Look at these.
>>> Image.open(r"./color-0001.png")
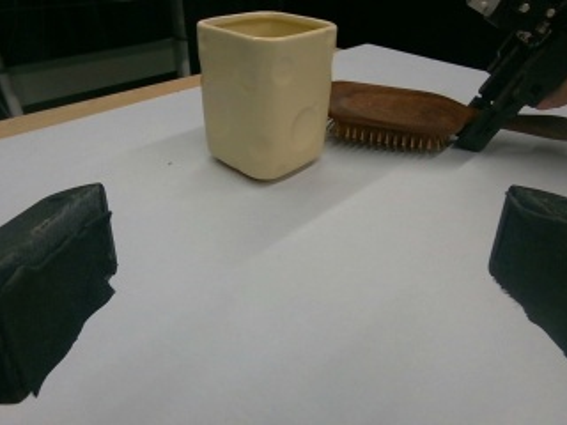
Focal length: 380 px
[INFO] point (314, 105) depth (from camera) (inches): 11.4
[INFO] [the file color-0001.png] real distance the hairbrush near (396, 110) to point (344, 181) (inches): 3.4
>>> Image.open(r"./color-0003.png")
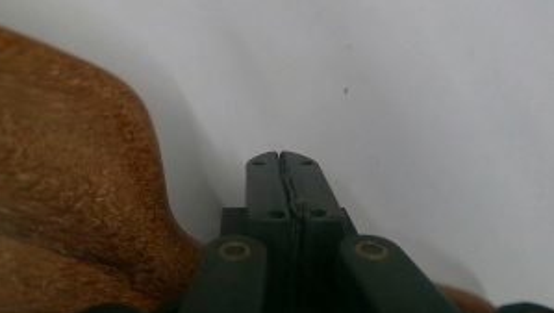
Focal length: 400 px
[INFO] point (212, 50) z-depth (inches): 4.7
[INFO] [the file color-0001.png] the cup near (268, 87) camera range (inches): 10.0
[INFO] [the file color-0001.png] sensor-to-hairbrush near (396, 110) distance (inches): 13.5
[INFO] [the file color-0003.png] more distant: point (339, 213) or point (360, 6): point (360, 6)
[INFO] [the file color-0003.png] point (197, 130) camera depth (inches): 4.6
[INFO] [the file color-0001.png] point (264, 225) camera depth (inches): 10.4
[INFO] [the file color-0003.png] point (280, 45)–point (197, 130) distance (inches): 1.4
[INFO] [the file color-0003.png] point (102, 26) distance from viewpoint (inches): 4.5
